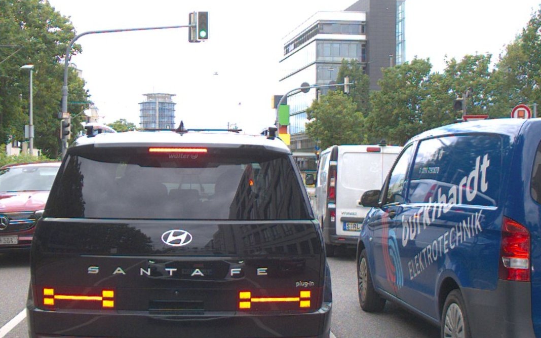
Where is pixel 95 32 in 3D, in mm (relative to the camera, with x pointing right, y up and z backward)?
(-6031, 4496, -27880)

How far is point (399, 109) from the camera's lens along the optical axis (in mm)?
65562

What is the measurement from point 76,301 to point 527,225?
2.75 meters

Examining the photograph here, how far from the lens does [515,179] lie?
535 centimetres

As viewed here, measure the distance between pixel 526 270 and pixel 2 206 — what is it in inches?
391

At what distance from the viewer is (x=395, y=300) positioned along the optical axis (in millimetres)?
8458

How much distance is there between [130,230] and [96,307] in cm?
48

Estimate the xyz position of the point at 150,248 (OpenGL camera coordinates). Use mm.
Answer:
(-617, -387, -4158)

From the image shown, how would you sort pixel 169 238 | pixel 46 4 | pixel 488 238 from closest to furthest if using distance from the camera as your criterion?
pixel 169 238
pixel 488 238
pixel 46 4

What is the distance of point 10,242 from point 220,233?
945cm

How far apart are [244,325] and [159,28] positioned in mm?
24031

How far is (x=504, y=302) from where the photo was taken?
17.3 ft

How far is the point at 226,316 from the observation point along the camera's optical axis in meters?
4.36

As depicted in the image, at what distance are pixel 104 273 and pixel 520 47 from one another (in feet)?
208

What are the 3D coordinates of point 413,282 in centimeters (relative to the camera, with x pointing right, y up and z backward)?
(126, -95, -736)

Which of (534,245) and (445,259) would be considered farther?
(445,259)

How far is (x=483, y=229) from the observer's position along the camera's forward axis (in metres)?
5.65

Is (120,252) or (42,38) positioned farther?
(42,38)

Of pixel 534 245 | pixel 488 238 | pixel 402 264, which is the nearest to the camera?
pixel 534 245

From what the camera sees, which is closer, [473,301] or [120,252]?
[120,252]

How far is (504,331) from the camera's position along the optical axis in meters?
5.30

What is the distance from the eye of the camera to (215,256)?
4.31 meters

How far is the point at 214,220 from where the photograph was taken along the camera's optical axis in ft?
14.3
